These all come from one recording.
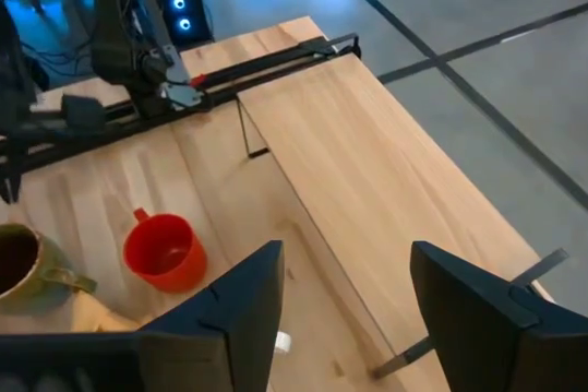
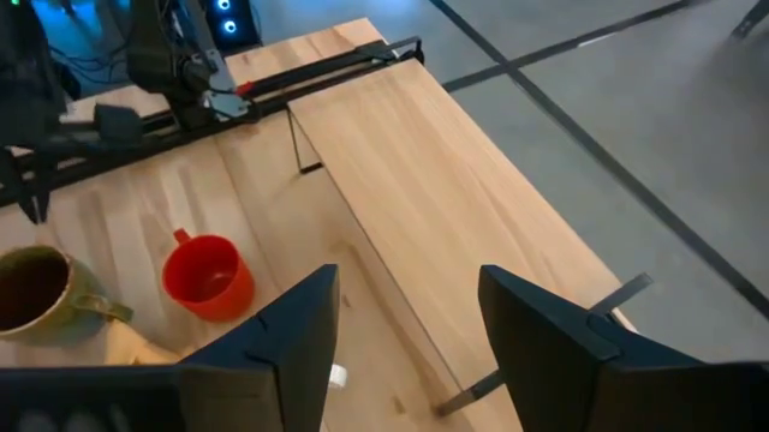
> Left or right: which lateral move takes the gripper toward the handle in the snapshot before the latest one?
left
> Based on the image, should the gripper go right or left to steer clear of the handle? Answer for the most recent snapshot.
right
